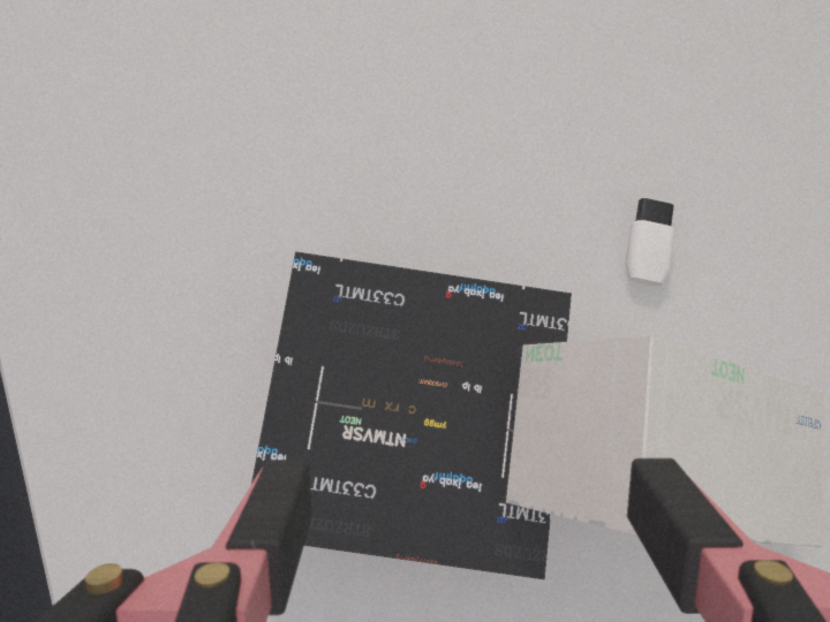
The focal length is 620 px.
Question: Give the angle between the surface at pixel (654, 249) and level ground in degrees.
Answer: 0°

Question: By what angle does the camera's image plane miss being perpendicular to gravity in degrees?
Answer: 12°

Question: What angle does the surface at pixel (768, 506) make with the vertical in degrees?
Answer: 60°

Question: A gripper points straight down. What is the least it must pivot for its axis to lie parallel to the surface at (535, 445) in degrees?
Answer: 30°

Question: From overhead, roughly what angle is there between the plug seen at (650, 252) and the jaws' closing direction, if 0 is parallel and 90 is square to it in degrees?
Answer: 78°

